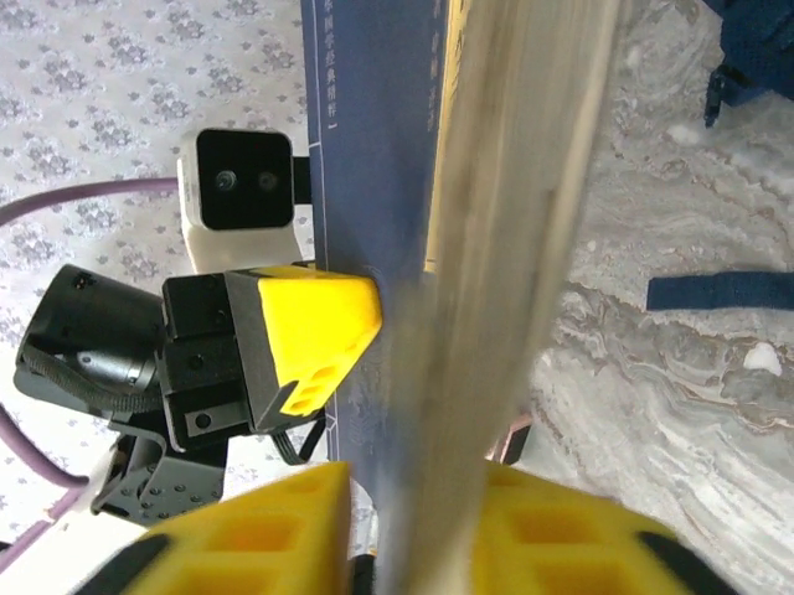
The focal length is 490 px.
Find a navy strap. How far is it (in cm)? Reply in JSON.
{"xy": [723, 290], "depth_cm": 31.3}
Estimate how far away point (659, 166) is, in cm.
38.2
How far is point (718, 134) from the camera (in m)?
0.34
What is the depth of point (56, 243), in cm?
64.6
